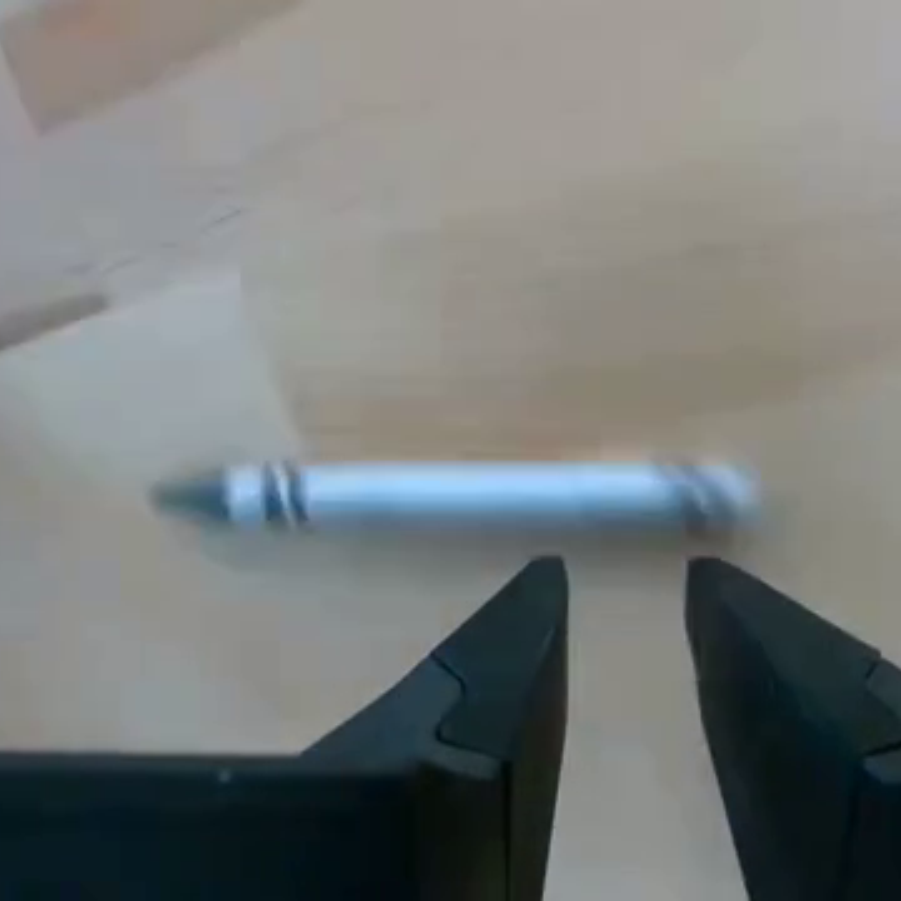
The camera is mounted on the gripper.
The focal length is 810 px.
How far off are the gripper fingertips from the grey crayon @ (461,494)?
1.3 inches
